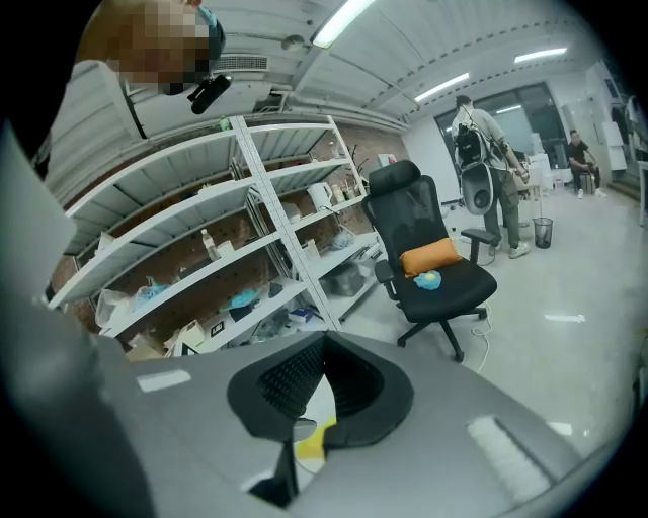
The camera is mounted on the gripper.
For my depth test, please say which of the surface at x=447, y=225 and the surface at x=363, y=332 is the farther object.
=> the surface at x=447, y=225
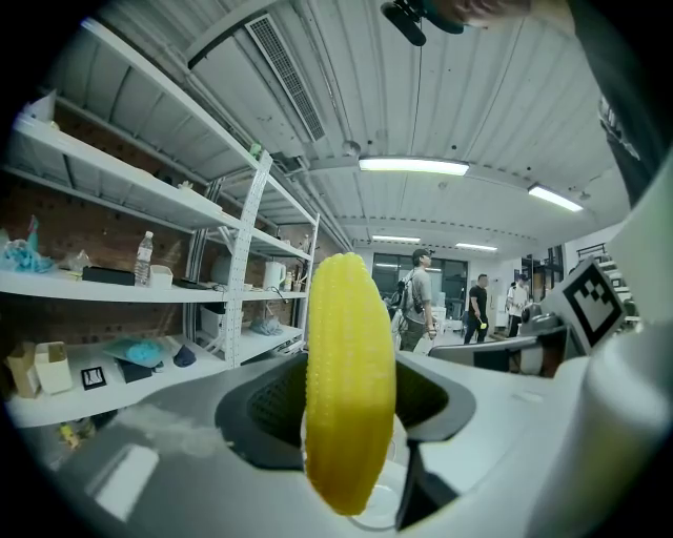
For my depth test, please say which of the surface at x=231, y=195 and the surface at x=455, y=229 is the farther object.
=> the surface at x=455, y=229
